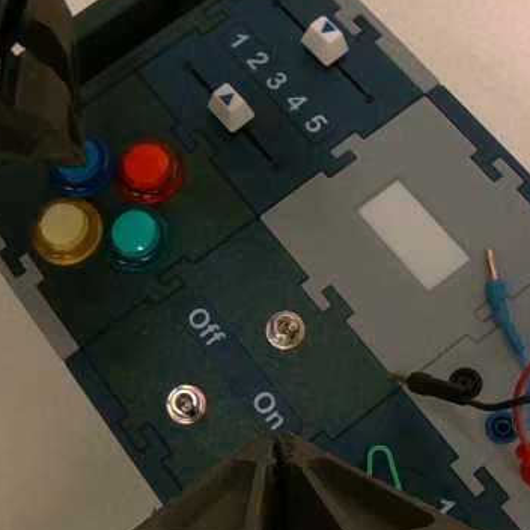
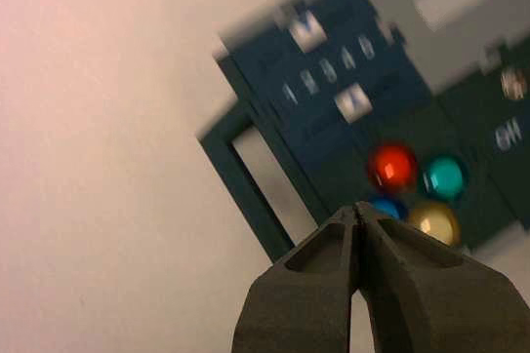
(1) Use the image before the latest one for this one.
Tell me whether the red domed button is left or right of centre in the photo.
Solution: left
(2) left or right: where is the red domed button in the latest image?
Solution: right
